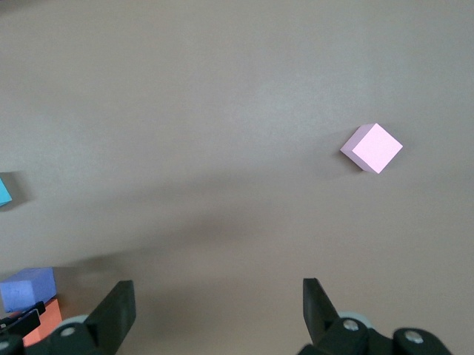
- the pink block at (371,148) offset left or right of the fingertips: Right: 9.1 inches.
- gripper approach distance the pink block at (371,148): 12.2 inches.
- Camera frame vertical offset sign from the gripper's centerline for the pink block at (371,148): Up.
